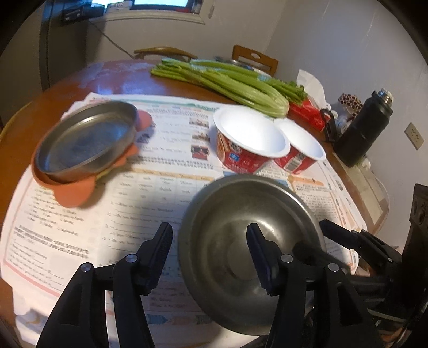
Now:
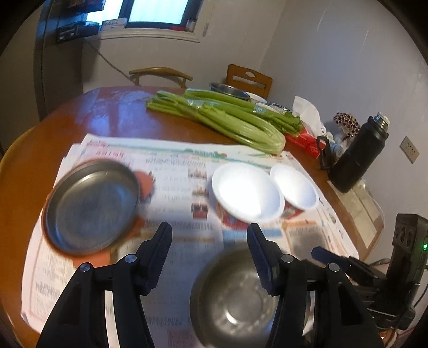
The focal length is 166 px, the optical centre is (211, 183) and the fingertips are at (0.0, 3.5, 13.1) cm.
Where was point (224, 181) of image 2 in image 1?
[227, 119]
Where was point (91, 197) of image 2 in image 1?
[86, 134]
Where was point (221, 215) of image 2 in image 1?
[222, 155]
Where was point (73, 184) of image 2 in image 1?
[71, 126]
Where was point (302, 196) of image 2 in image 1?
[309, 147]
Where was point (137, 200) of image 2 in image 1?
[133, 129]
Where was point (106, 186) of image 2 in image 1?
[103, 125]
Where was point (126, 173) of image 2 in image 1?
[125, 112]
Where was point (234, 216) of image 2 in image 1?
[237, 146]
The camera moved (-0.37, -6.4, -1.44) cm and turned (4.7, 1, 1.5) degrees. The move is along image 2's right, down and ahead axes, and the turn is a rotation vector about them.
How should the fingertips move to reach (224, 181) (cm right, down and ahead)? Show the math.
Same point in image 1: (227, 119)
Lens distortion: too large to triangulate
Estimated depth ≈ 23.9 cm
Right of the camera = (x - centre x) * depth / focal length = (224 - 211) * 23.9 / 166 = 1.9 cm
Down from the camera = (y - centre y) * depth / focal length = (181 - 183) * 23.9 / 166 = -0.3 cm
Offset = (right, down, depth) - fingertips = (1.9, -0.3, 23.9) - (0.0, 3.5, 13.1) = (1.9, -3.8, 10.8) cm
Between the fingers? no
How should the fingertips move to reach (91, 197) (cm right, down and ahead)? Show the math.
Same point in image 1: (86, 134)
Lens distortion: too large to triangulate
Estimated depth ≈ 17.8 cm
Right of the camera ≈ -16.0 cm
Down from the camera ≈ 1.9 cm
Offset = (right, down, depth) - fingertips = (-16.0, 1.9, 17.8) - (0.0, 3.5, 13.1) = (-16.0, -1.6, 4.7) cm
Between the fingers? no
